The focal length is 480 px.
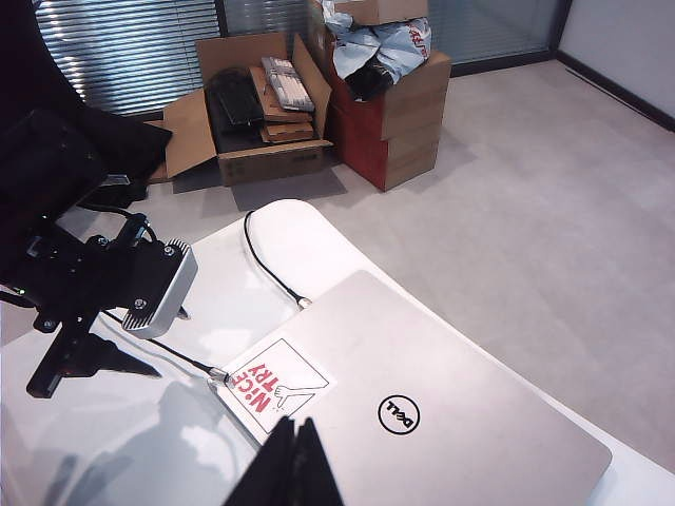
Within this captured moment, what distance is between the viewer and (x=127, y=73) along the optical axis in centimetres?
205.1

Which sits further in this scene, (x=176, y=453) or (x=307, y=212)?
(x=307, y=212)

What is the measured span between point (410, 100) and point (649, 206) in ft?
3.257

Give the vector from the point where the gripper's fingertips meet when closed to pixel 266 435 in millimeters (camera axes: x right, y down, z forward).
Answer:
(-63, 134, 351)

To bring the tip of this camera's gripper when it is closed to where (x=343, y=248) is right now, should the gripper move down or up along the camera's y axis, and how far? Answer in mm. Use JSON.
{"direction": "up", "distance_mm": 41}

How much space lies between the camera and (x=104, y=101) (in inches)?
82.36

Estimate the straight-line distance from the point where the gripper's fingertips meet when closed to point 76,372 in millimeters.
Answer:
323

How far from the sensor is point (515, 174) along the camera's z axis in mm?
1957

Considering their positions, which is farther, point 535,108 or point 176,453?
point 535,108

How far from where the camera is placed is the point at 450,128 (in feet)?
7.301

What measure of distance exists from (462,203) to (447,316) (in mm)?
558

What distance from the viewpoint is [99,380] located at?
1.665ft

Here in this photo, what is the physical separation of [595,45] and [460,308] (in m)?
1.902

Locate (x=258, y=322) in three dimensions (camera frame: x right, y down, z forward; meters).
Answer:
(-0.100, 0.083, 0.563)

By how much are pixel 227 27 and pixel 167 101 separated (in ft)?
1.407

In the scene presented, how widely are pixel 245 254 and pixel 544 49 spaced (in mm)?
2730

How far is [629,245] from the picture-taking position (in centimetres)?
165.9

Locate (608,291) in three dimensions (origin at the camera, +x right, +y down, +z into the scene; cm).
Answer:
(82.5, 12.5, 150.6)

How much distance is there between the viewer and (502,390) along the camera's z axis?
18.92 inches

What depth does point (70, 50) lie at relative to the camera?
6.260ft

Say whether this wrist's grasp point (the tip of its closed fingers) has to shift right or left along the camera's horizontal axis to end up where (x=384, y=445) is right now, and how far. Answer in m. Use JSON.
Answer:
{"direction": "right", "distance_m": 0.046}

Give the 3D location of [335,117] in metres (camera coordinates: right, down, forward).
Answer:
(-0.031, -0.529, 1.894)

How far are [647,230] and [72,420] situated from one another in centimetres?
184.5

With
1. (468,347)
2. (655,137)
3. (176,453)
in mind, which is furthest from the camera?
(655,137)

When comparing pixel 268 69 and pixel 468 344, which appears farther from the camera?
pixel 268 69

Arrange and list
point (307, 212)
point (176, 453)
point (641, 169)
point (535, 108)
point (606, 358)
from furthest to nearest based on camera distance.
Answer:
point (535, 108)
point (641, 169)
point (606, 358)
point (307, 212)
point (176, 453)

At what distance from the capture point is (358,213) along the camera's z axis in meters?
1.778
